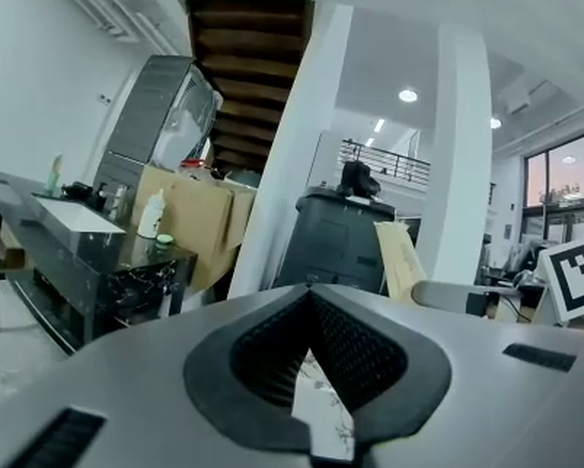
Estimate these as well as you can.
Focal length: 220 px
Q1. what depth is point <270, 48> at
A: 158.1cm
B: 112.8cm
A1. A

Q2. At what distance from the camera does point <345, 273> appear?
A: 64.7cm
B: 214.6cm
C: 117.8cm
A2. C

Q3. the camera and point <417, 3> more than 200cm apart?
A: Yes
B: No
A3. B

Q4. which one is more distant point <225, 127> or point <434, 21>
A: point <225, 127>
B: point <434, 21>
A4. A

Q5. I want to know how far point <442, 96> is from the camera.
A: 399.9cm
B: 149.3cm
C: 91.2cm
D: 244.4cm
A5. C

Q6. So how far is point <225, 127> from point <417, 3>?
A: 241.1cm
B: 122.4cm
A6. A

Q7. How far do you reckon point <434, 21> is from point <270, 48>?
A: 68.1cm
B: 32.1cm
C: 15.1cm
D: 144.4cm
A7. D

